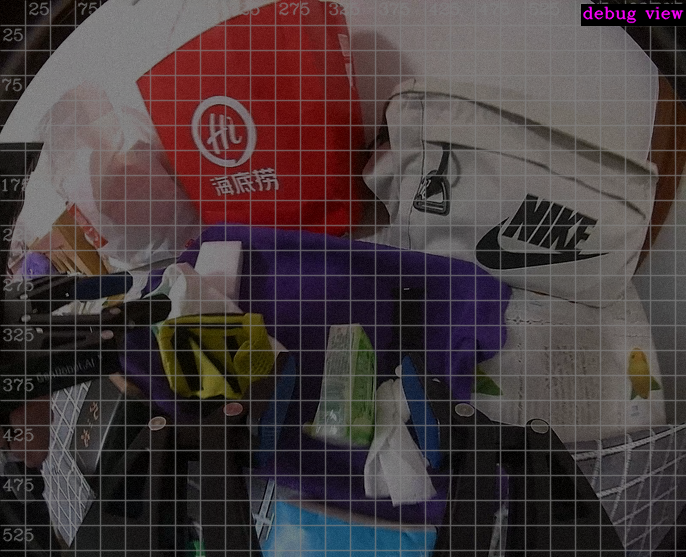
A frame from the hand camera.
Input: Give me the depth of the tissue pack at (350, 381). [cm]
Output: 14.4 centimeters
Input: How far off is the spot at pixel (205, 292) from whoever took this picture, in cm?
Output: 21.8 centimeters
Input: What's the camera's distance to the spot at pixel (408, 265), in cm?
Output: 23.8 centimeters
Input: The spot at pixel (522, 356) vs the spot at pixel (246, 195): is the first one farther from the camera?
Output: no
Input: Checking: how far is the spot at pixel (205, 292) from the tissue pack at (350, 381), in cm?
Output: 16.0 centimeters
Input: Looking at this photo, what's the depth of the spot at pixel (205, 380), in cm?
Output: 19.4 centimeters
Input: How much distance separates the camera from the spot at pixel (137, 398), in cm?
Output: 15.5 centimeters
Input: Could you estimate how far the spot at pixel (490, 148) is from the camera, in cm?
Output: 16.9 centimeters
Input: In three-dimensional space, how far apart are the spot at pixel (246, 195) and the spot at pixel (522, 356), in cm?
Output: 33.0 centimeters
